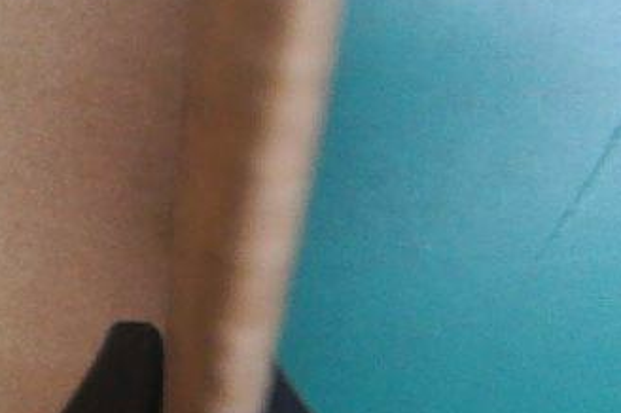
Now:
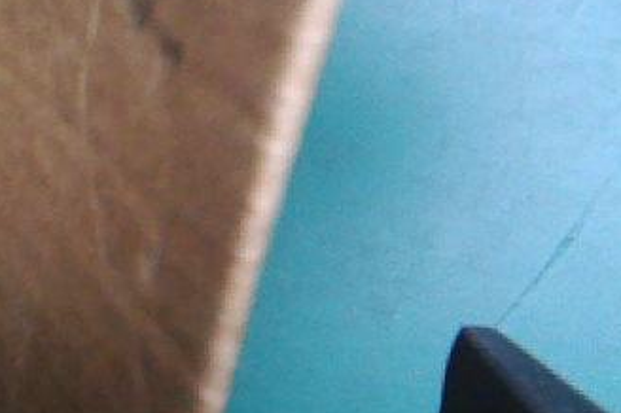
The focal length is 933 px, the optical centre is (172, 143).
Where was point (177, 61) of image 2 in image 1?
moved
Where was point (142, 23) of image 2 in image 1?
moved
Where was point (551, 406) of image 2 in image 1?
on the gripper
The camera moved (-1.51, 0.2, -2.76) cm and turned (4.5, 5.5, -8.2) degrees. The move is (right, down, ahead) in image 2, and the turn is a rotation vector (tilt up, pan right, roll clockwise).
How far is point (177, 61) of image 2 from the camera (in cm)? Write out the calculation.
In image 1: it moved, so can't triangulate
Estimated depth ≈ 8.7 cm
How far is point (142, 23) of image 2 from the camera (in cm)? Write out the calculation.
In image 1: it moved, so can't triangulate
Estimated depth ≈ 9.2 cm
